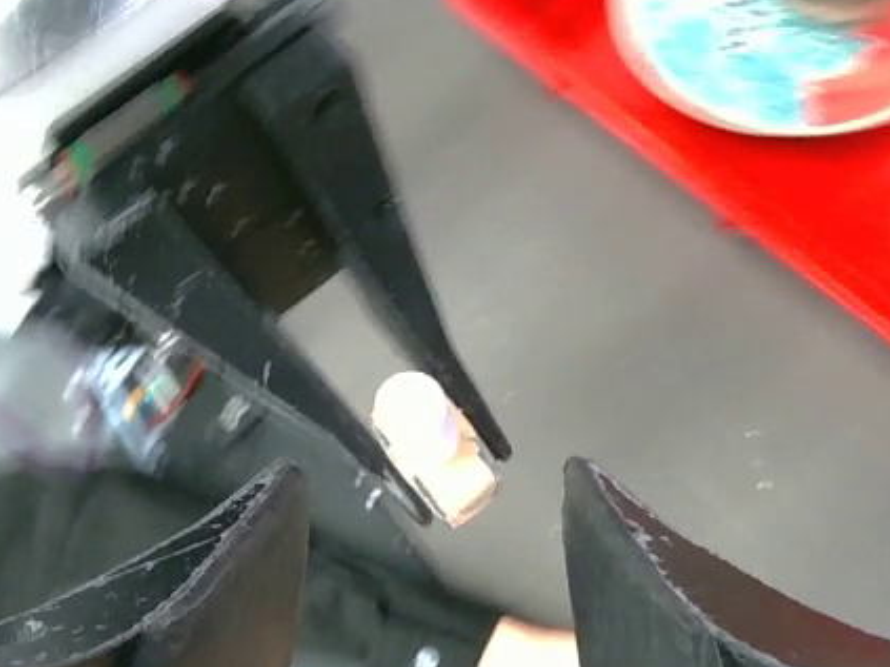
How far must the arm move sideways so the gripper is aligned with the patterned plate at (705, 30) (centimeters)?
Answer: Right: 15.5 cm.
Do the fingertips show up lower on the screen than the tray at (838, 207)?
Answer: Yes.
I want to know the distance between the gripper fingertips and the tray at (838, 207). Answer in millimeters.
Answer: Approx. 395 mm.
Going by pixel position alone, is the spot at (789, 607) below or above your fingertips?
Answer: Below.
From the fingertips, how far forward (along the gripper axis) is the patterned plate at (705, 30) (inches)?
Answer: Approx. 15.4 in.
